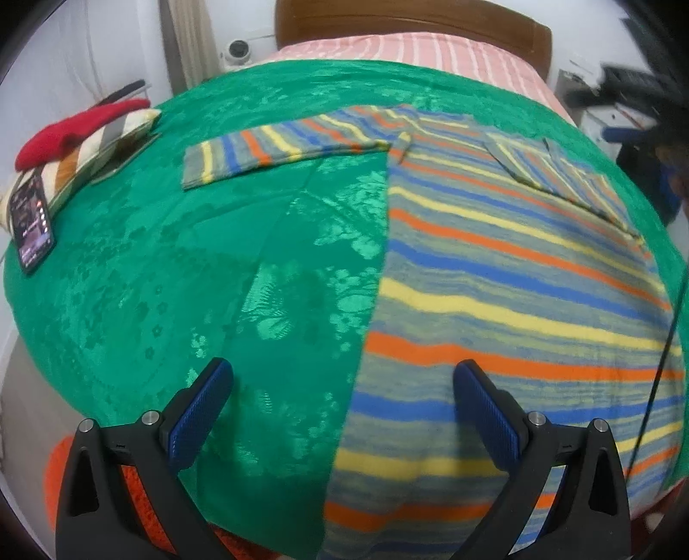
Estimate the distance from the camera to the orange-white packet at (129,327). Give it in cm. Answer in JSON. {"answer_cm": null}
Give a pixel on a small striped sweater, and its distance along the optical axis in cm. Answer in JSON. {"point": [508, 275], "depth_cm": 14.0}
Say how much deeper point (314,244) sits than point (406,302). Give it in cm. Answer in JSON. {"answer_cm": 3.2}
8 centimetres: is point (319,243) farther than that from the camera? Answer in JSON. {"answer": true}
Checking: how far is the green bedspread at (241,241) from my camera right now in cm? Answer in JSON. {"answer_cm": 16.3}
